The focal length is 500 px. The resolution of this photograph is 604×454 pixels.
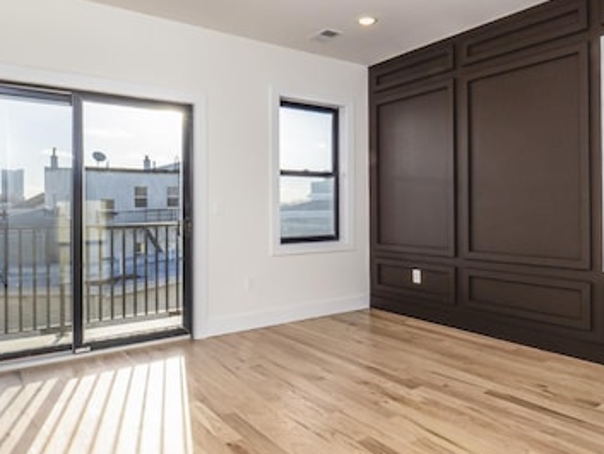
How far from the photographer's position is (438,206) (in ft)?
15.5

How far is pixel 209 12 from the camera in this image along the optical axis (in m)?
3.96

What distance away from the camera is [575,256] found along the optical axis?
3.68 m

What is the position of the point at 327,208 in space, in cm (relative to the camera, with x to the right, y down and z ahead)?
(28, -20, 539)

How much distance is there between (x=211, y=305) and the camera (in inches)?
171

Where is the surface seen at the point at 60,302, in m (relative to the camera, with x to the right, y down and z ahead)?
(-1.81, 0.57, 3.73)

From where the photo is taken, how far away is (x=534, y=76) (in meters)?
3.91

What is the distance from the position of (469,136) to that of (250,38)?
217 centimetres

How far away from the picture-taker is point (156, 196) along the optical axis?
4171 millimetres

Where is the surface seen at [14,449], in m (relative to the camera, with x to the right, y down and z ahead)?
(-1.33, 1.03, 2.30)

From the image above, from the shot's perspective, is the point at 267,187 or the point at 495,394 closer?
the point at 495,394

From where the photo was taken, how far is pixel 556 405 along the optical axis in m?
2.79

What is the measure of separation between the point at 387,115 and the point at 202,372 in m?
3.29

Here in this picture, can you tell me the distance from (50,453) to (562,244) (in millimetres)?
3586

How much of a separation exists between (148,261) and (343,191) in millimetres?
2167

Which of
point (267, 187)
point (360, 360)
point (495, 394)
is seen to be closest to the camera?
point (495, 394)

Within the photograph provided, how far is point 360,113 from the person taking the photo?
5.43 m

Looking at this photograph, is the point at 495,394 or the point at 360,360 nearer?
the point at 495,394

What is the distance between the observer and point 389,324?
15.5ft

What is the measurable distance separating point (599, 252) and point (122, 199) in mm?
3610

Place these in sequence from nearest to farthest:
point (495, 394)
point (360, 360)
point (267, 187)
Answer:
point (495, 394) → point (360, 360) → point (267, 187)

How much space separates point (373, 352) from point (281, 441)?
161 centimetres

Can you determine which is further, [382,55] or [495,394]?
[382,55]
